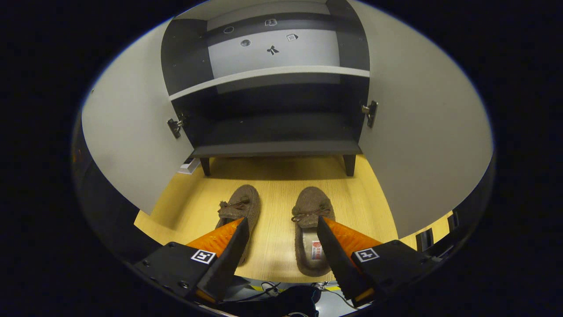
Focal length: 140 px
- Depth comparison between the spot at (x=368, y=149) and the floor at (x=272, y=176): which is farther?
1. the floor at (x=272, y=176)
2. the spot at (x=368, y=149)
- 1
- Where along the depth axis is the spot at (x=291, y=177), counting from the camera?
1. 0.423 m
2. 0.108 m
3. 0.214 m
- 1
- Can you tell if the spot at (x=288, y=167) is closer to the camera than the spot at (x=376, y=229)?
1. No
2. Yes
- 1
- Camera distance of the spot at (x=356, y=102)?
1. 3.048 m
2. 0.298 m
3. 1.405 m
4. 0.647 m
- 2
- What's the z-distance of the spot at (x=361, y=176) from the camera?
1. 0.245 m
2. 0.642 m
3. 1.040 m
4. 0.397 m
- 4
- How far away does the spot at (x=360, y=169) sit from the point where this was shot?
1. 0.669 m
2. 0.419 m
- 2
